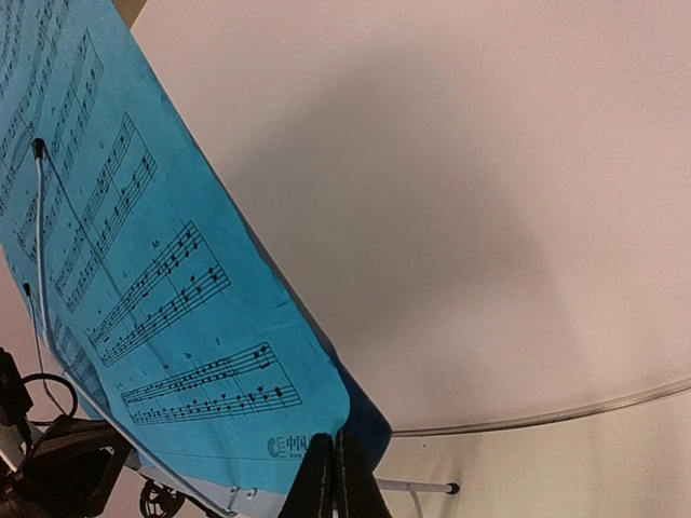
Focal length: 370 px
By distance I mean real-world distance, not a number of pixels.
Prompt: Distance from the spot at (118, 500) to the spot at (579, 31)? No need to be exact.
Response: 108 cm

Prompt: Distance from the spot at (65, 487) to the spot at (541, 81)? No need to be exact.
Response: 54 cm

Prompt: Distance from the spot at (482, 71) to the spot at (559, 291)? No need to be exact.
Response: 28 cm

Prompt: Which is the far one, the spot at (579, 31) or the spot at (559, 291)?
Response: the spot at (559, 291)

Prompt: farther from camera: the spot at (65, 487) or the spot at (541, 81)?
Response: the spot at (541, 81)

